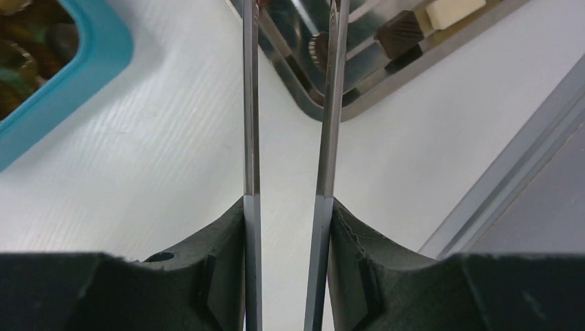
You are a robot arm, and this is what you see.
Question: How far should the hand move laterally to line up with the long metal tweezers at [317, 282] (inches)?
Answer: My estimate is 0.4 in to the right.

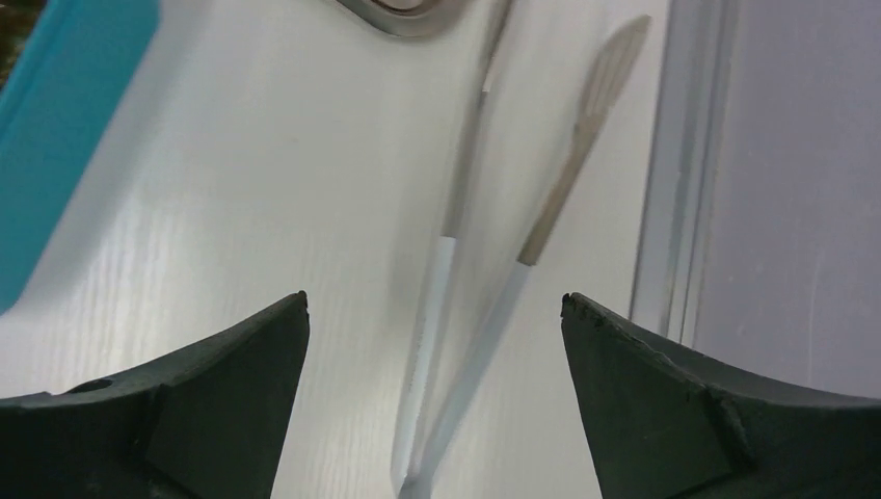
Question: How far should the hand move laterally to line up with the teal box at [62, 90] (inches)?
Answer: My estimate is 5.7 in to the left.

